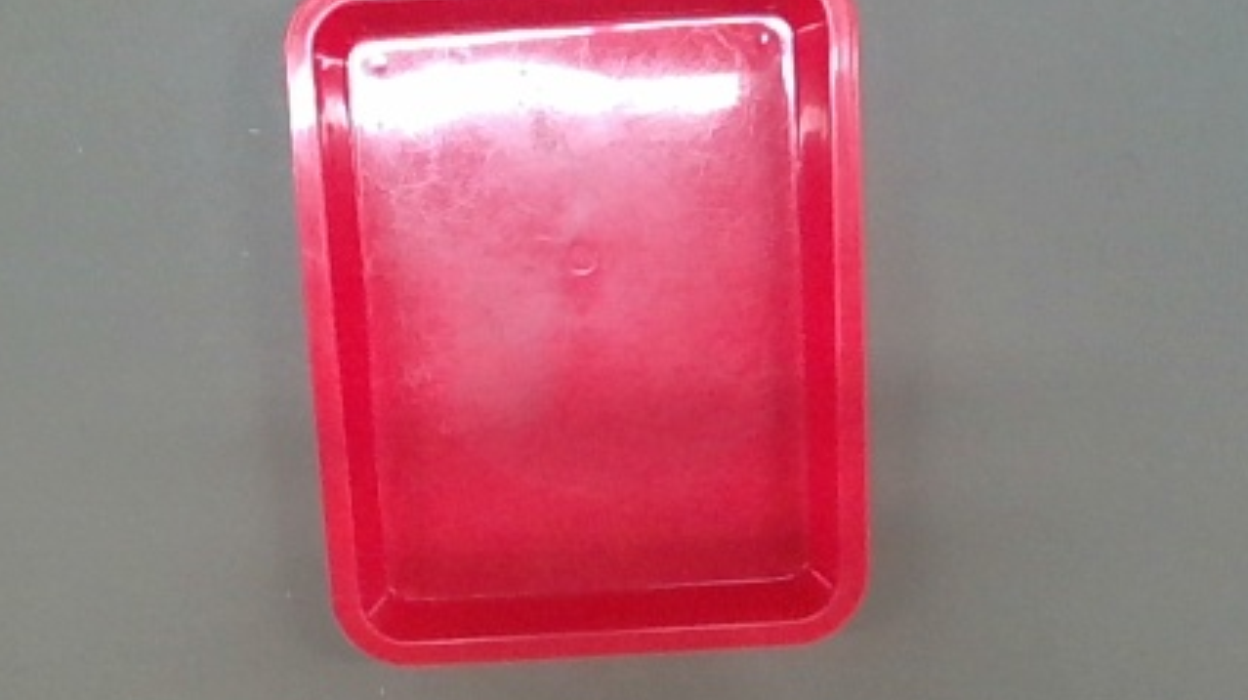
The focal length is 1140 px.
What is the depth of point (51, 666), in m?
0.593
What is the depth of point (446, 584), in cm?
58.6
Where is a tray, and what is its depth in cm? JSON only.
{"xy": [575, 174], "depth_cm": 55.8}
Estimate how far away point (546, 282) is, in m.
0.565
